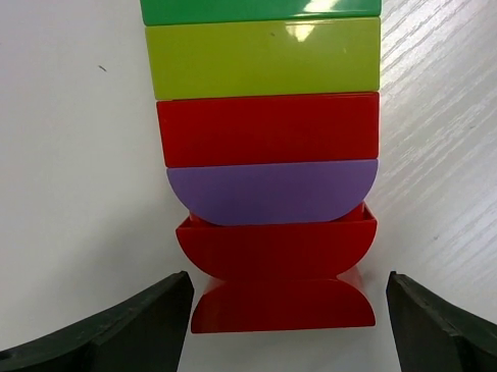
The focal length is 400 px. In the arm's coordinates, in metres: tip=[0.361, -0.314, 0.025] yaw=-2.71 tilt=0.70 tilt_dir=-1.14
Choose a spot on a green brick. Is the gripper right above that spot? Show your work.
Green brick: pixel (164, 5)
Where the gripper would land: (287, 282)
Error right in the image: about -0.029 m
Error up in the image: about 0.085 m
Image right, in the arm's axes = (cos(yaw), sin(yaw)) = (cos(-2.71), sin(-2.71)) = (-0.908, -0.418)
Image up, in the arm's axes = (-sin(yaw), cos(yaw)) = (0.418, -0.908)
Move = error right * image right + error up * image up = -0.029 * (-0.908, -0.418) + 0.085 * (0.418, -0.908) = (0.062, -0.065) m
Goal = tip + move = (0.361, -0.314) + (0.062, -0.065) = (0.423, -0.379) m
Distance to move = sqrt(0.062^2 + (-0.065)^2) = 0.090 m
Lined up (within 0.02 m)? 0.090 >= 0.02, so no
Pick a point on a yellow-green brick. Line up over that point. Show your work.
Yellow-green brick: pixel (280, 56)
Where the gripper would land: (287, 282)
Error right in the image: about 0.000 m
Error up in the image: about 0.072 m
Image right, in the arm's axes = (cos(yaw), sin(yaw)) = (cos(-2.71), sin(-2.71)) = (-0.908, -0.418)
Image up, in the arm's axes = (-sin(yaw), cos(yaw)) = (0.418, -0.908)
Move = error right * image right + error up * image up = 0.000 * (-0.908, -0.418) + 0.072 * (0.418, -0.908) = (0.030, -0.065) m
Goal = tip + move = (0.361, -0.314) + (0.030, -0.065) = (0.391, -0.379) m
Distance to move = sqrt(0.030^2 + (-0.065)^2) = 0.072 m
Lined up already (within 0.02 m)? 0.072 >= 0.02, so no
